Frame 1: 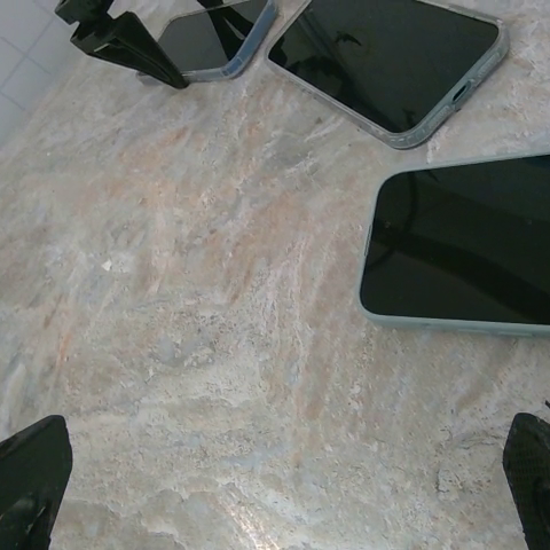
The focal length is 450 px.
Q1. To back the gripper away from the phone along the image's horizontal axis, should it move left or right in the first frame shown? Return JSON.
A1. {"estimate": "left"}

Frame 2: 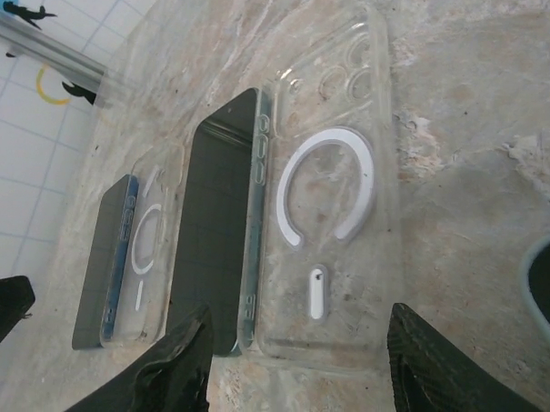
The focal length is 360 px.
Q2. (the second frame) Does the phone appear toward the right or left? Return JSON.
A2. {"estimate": "left"}

